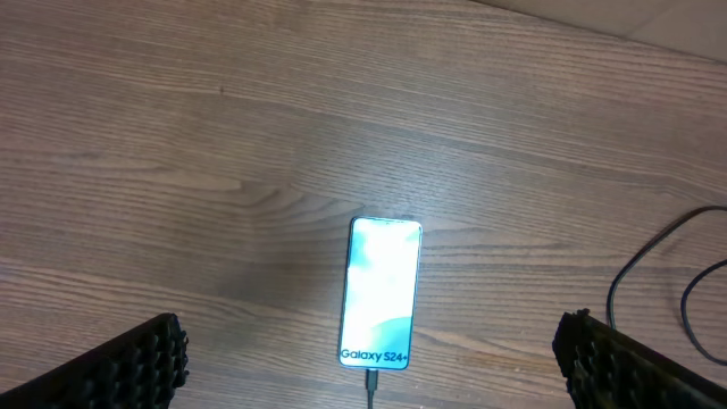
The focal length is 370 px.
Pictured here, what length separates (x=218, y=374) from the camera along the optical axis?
0.38m

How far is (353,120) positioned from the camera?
1.325 ft

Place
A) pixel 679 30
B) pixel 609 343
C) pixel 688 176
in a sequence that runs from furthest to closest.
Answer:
pixel 688 176 → pixel 679 30 → pixel 609 343

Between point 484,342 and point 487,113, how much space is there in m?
0.26

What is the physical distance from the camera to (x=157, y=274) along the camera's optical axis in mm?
377

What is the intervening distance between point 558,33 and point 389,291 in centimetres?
35.9

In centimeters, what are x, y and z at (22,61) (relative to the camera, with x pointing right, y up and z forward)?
(-35.0, 14.7, 37.4)

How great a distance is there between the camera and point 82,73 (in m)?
0.38

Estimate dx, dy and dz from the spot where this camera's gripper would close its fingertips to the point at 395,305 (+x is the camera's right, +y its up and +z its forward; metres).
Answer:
(0.033, -0.072, 0.296)

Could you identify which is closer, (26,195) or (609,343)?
(609,343)

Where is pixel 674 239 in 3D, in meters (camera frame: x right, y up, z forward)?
(0.369, -0.040, 0.435)

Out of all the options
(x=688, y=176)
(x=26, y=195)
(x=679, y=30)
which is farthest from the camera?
(x=688, y=176)

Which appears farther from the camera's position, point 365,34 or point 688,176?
point 688,176

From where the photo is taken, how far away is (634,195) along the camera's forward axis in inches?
17.03

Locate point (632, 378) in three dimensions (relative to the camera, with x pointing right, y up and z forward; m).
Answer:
(0.050, -0.032, 0.068)

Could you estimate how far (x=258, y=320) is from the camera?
38.5 centimetres

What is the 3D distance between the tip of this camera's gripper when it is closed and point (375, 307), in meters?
0.30

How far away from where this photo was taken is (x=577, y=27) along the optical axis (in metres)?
0.43

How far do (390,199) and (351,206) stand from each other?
1.69 inches

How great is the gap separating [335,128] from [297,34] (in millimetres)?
112

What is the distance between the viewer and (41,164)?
371mm

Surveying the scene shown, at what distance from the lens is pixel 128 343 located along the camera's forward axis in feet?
0.25

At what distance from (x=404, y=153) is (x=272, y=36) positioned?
192 mm

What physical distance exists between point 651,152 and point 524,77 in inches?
7.09

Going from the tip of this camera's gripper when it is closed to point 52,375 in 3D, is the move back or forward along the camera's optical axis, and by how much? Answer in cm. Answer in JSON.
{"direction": "back", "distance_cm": 3.2}

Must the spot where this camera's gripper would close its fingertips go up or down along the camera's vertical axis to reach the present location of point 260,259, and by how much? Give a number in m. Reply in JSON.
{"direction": "down", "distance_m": 0.023}

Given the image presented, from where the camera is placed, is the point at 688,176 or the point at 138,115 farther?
the point at 688,176
